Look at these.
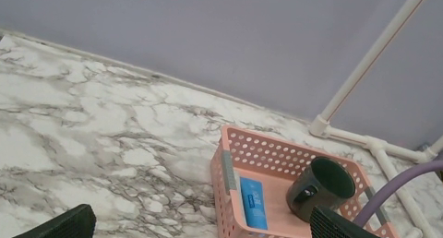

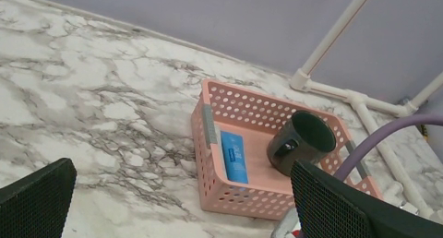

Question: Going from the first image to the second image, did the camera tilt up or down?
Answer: down

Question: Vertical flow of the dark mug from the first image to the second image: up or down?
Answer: up

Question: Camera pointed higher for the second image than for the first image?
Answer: no

